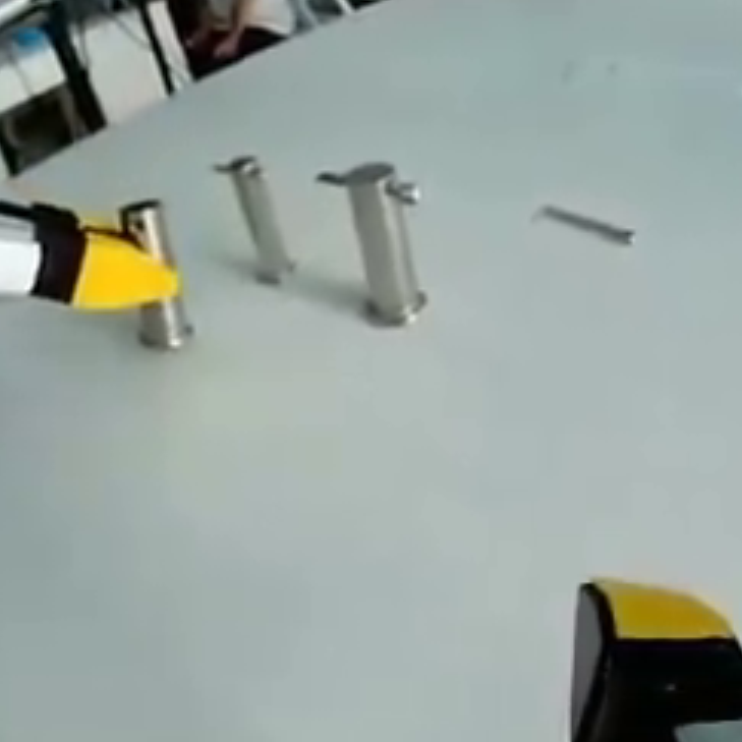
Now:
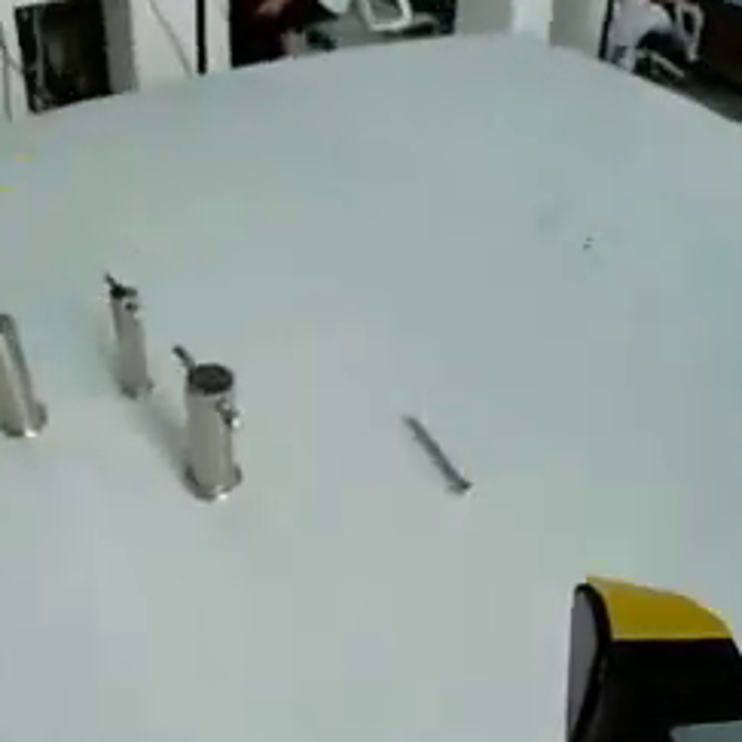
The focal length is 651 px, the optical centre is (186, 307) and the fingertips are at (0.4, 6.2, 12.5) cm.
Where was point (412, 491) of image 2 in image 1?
[582, 257]
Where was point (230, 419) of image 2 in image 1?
[407, 198]
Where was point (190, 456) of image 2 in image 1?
[368, 291]
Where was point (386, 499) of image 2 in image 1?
[564, 266]
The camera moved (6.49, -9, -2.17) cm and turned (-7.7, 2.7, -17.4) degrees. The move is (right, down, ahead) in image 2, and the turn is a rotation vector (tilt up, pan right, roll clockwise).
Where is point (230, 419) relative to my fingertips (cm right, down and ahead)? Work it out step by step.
Same point in image 1: (407, 198)
Lens distortion: small
Corrected for the turn = (407, 198) rotated by (7.7, -2.7, 17.4) degrees = (414, 178)
Parallax in y = 178 - 419 = -241 px
Pixels from centre = 178 - 307 = -129 px
Depth = (focal length * move down - pixels from centre * move ahead) / parallax = (651 * (-9) - (-129) * (-2.17)) / (-241) = (-5859 - 279.93) / (-241) = -6138.93 / (-241) = 25.5 cm
Right of the camera = (x - centre x) * depth / focal length = (230 - 186) * 25.5 / 651 = 1.7 cm
Down from the camera = (y - centre y) * depth / focal length = (419 - 307) * 25.5 / 651 = 4.4 cm
Offset = (right, down, depth) - fingertips = (1.7, 4.4, 25.5) - (0.4, 6.2, 12.5) = (1.3, -1.8, 13.0) cm
Between the fingers? no
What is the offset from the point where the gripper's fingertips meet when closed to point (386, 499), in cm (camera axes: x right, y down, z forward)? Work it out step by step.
Same point in image 1: (564, 266)
Lens distortion: significant, but it mostly cancels in the depth
Corrected for the turn = (564, 266) rotated by (7.7, -2.7, 17.4) degrees = (535, 290)
Parallax in y = 290 - 499 = -209 px
Pixels from centre = 290 - 307 = -17 px
Depth = (focal length * move down - pixels from centre * move ahead) / parallax = (651 * (-9) - (-17) * (-2.17)) / (-209) = (-5859 - 36.89) / (-209) = -5895.89 / (-209) = 28.2 cm
Right of the camera ~ 9.2 cm
Down from the camera ~ 8.9 cm
Offset = (right, down, depth) - fingertips = (9.2, 8.9, 28.2) - (0.4, 6.2, 12.5) = (8.8, 2.7, 15.7) cm
Between the fingers? no
